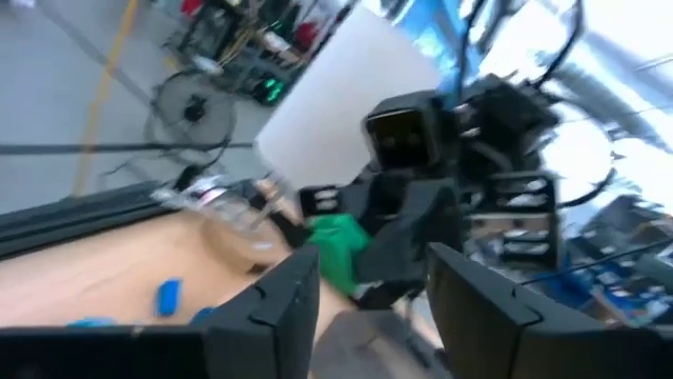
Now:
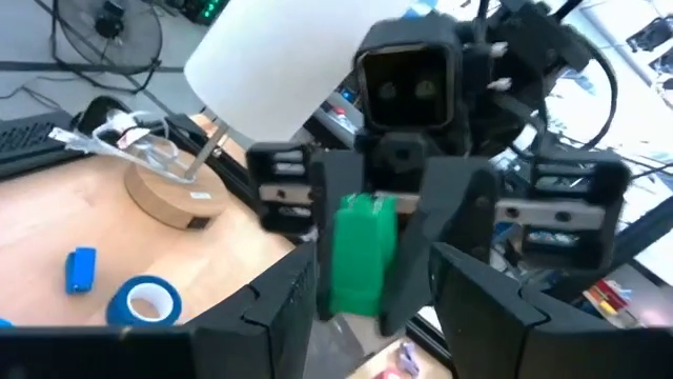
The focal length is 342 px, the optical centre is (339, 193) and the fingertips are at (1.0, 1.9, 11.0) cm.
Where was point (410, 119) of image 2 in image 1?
[408, 161]
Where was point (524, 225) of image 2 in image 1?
[503, 239]
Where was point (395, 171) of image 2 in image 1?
[396, 198]
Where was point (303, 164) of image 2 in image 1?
[335, 200]
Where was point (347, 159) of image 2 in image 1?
[358, 189]
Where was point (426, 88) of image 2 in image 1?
[414, 138]
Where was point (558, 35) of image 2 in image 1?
[528, 102]
